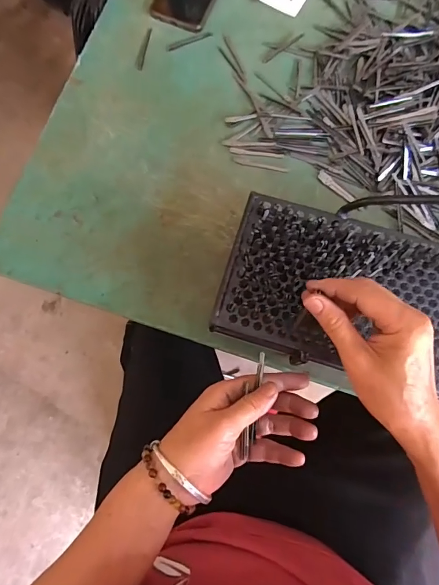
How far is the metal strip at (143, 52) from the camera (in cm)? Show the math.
Opposite edges: (148, 28), (137, 70)
True span ≈ 5.6 cm
Span in the image = √((148 − 137)² + (70 − 28)²) = 43 px
Focal length ≈ 370 px
Depth = focal length × true span ÷ span in the image = 370 × 5.6 ÷ 43 = 48.2 cm
